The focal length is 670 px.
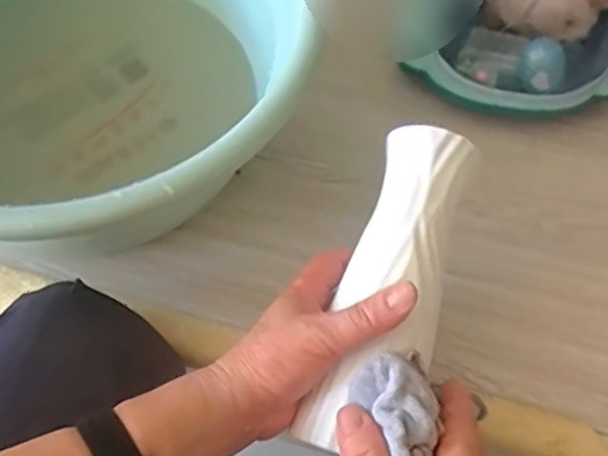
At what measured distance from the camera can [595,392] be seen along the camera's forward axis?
1.572 ft

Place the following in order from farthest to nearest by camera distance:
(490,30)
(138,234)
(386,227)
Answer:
(490,30)
(138,234)
(386,227)

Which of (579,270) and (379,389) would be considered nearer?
(379,389)

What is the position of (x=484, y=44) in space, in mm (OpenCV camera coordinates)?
(140, -140, 575)

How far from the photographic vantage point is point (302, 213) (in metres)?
0.557

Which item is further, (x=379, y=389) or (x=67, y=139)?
(x=67, y=139)

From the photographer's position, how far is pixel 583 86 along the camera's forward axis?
578mm

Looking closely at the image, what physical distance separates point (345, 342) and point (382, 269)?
0.056 metres

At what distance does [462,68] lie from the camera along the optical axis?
1.894 ft

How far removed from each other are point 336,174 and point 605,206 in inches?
8.68

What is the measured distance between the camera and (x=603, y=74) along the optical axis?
579mm

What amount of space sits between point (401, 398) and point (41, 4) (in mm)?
474

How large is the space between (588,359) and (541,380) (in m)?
0.039

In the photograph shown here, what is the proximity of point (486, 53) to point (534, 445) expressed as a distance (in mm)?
307

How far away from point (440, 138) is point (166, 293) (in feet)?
0.754

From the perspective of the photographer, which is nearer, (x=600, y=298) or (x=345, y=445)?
(x=345, y=445)

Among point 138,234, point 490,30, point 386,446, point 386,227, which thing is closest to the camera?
point 386,446

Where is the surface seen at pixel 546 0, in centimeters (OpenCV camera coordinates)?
(18.1, -16.7, 56.0)

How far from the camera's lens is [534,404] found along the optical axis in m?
0.472

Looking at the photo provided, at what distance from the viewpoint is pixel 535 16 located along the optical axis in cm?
56.8

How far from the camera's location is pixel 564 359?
492 mm

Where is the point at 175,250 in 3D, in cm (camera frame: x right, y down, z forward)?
(-10.0, 1.9, 51.4)

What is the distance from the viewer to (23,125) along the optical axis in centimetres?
55.3
